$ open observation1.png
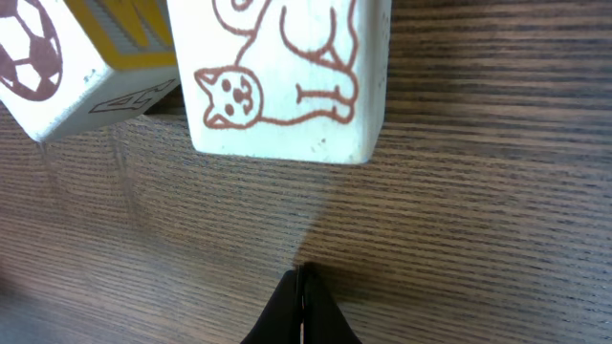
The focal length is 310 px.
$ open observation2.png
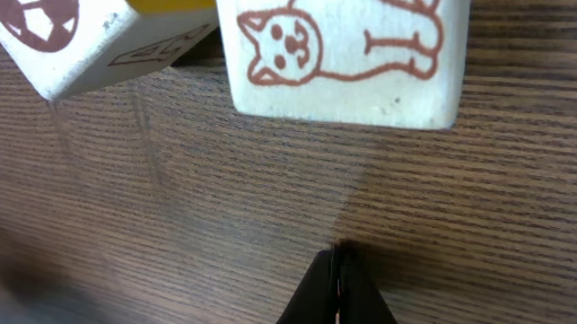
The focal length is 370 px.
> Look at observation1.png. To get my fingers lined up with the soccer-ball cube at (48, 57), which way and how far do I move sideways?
The lateral shift required before the jaws line up with the soccer-ball cube at (48, 57) is 4.6 centimetres left.
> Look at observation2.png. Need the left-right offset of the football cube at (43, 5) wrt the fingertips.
Measured left/right from the fingertips, the football cube at (43, 5) sits 4.6 centimetres left.
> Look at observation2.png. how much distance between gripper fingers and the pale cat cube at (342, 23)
The pale cat cube at (342, 23) sits 7.1 centimetres from the gripper's fingertips.
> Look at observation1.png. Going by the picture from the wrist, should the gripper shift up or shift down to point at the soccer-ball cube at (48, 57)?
Judging by the wrist camera, the tool tip reaches alignment with the soccer-ball cube at (48, 57) by moving up.
